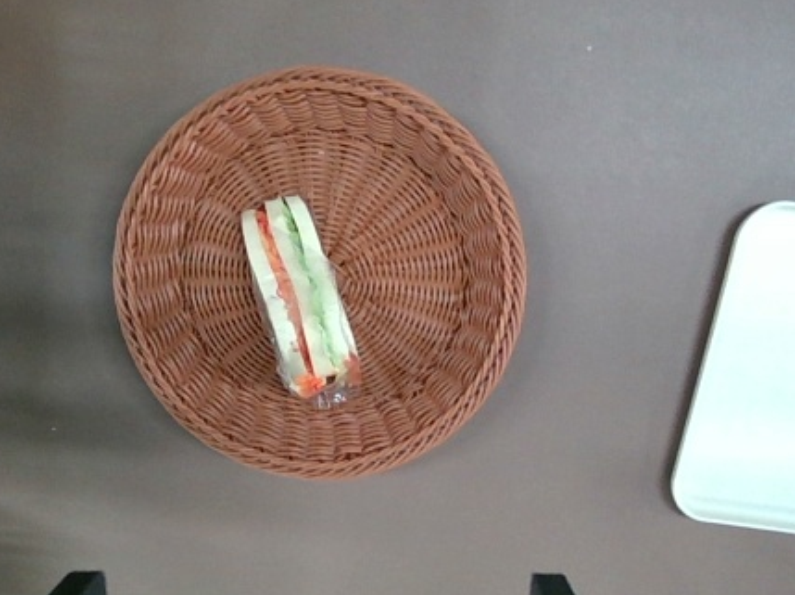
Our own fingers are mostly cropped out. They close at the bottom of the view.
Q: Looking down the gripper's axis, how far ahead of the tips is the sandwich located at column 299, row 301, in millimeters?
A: 321mm
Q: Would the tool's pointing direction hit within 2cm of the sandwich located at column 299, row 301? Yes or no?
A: no
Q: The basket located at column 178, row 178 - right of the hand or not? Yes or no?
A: no
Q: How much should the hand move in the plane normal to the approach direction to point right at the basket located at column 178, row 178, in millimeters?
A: left: 127mm, up: 118mm
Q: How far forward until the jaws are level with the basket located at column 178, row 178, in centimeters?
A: 37.2cm
